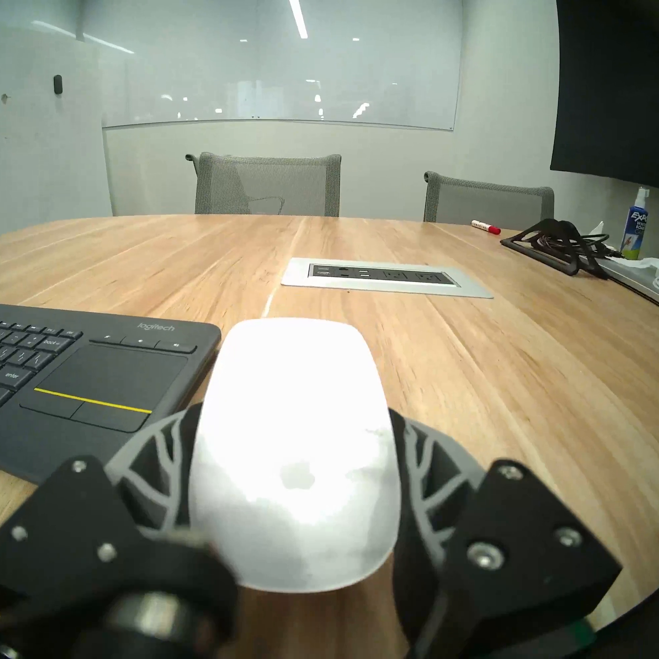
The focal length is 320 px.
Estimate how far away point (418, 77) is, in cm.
212.6
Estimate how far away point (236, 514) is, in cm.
8.5
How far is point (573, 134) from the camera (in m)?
0.886
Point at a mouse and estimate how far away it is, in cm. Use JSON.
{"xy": [294, 490], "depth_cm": 8.8}
